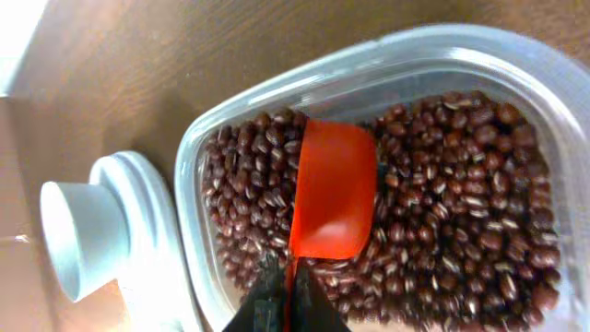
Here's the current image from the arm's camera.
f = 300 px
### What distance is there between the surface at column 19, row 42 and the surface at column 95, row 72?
37.4 cm.

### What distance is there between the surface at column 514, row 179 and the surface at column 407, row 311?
6.1 cm.

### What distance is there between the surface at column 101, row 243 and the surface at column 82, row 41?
31.7 cm.

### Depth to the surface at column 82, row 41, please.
42.2 cm.

